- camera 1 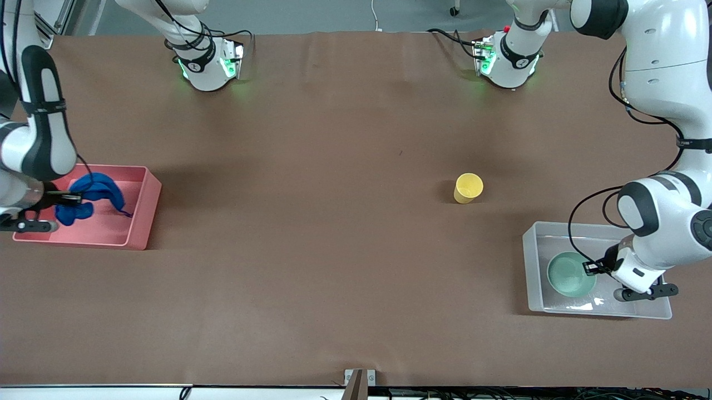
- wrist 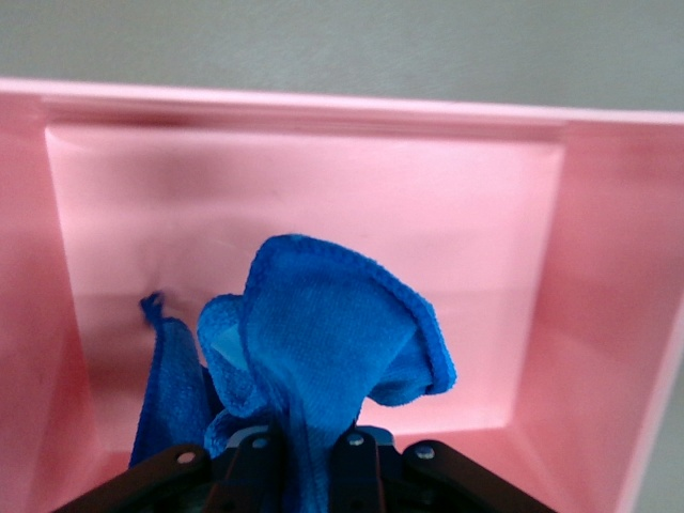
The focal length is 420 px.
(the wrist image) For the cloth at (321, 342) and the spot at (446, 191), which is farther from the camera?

The spot at (446, 191)

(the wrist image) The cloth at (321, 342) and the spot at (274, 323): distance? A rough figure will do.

2 cm

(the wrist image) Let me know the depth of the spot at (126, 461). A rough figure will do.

28 cm

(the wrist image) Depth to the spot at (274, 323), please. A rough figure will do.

15 cm

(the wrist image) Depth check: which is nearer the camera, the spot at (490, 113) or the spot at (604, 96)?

The spot at (490, 113)

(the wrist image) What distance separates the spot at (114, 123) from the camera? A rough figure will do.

22 cm

